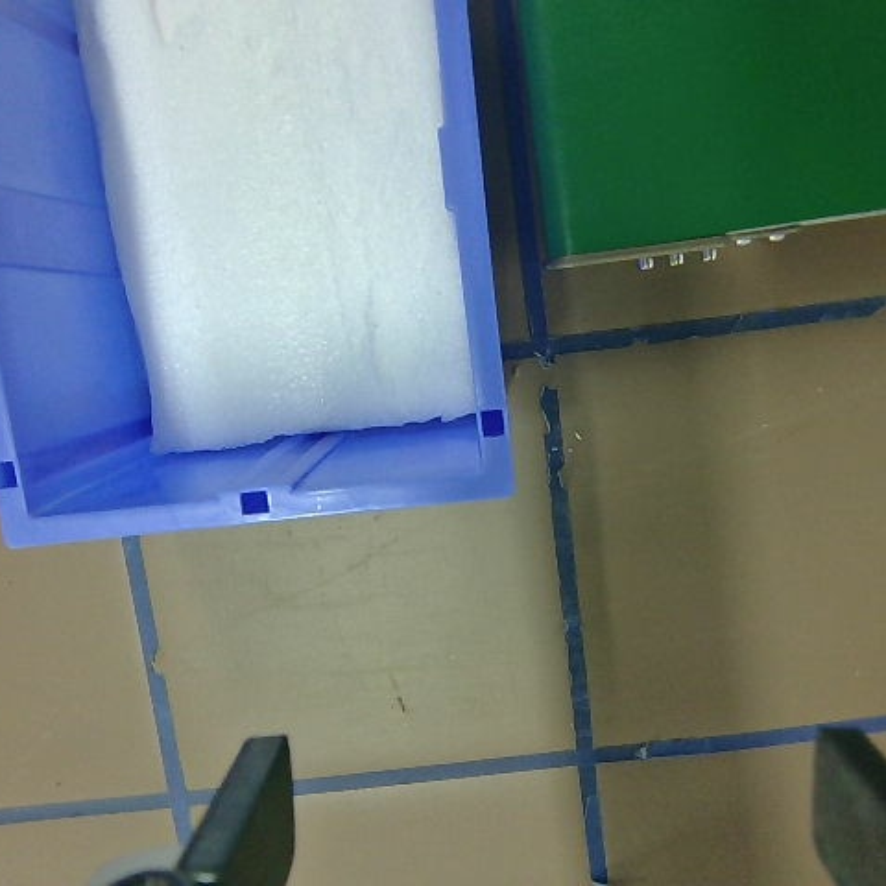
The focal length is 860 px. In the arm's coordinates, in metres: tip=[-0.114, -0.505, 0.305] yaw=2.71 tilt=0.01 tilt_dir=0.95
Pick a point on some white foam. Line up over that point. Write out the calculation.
White foam: at (283, 226)
Going straight down, the gripper lands at: (506, 483)
Error right in the image ≈ -0.104 m
Error up in the image ≈ 0.134 m
Image right, in the arm's axes = (cos(yaw), sin(yaw)) = (cos(2.71), sin(2.71)) = (-0.908, 0.418)
Image up, in the arm's axes = (-sin(yaw), cos(yaw)) = (-0.418, -0.908)
Move = error right × image right + error up × image up = -0.104 × (-0.908, 0.418) + 0.134 × (-0.418, -0.908) = (0.038, -0.165) m
New position = tip + move = (-0.114, -0.505) + (0.038, -0.165) = (-0.076, -0.670) m
Length of the move = √(0.038² + (-0.165)²) = 0.169 m
Lined up already (within 0.02 m)? 0.169 ≥ 0.02, so no
